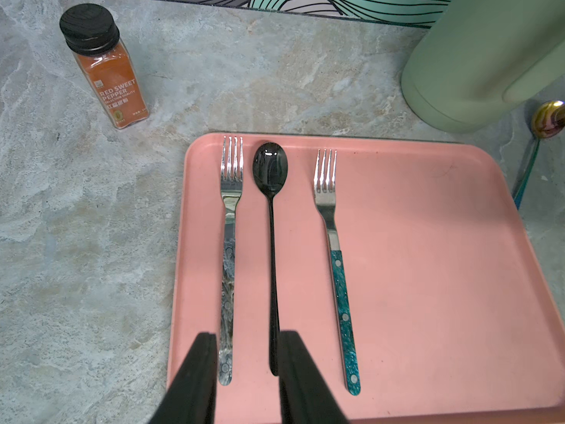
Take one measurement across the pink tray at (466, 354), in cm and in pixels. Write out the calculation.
True size ≈ 32.7 cm
Opposite edges: (235, 278), (544, 280)
Size in pixels = √((544 − 235)² + (280 − 278)²) = 309 px
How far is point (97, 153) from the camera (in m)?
0.285
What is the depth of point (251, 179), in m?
0.289
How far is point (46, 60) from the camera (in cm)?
32.7
